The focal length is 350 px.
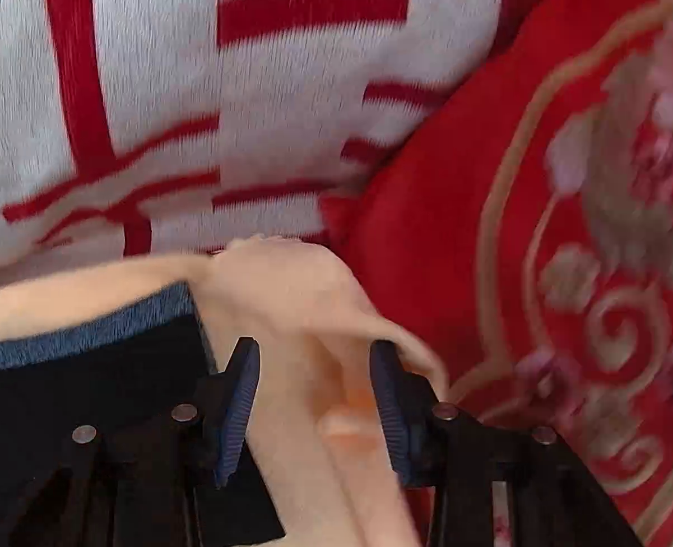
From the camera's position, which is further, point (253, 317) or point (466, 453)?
point (253, 317)

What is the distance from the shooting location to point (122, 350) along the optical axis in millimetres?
132

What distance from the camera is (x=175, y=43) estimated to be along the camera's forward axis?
87mm

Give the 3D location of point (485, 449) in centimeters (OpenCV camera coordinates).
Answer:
(3.4, 4.0, 6.6)

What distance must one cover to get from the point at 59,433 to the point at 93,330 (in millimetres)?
56

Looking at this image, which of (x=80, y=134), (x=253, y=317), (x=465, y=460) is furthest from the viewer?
(x=253, y=317)

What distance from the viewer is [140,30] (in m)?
0.078

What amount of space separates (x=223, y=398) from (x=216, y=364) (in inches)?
2.53

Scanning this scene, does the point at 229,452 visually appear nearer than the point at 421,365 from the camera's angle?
Yes

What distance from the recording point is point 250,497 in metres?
0.123

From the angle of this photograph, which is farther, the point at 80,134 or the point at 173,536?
the point at 80,134

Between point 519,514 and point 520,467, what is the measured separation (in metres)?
0.014

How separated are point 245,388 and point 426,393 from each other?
2.01 inches

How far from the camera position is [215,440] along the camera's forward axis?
0.072 metres

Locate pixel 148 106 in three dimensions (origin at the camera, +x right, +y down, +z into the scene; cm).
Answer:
(-6.9, -6.1, 10.3)

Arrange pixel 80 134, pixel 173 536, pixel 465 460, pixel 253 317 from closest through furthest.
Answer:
pixel 173 536
pixel 465 460
pixel 80 134
pixel 253 317

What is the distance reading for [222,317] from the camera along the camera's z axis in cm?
14.9

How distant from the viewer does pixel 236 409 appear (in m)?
0.085

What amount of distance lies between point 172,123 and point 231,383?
0.098 meters

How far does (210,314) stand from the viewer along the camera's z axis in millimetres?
149

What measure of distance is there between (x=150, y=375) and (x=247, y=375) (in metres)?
0.065

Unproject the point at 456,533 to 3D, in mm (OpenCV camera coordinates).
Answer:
(22, 46, 45)

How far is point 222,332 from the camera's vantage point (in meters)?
0.148
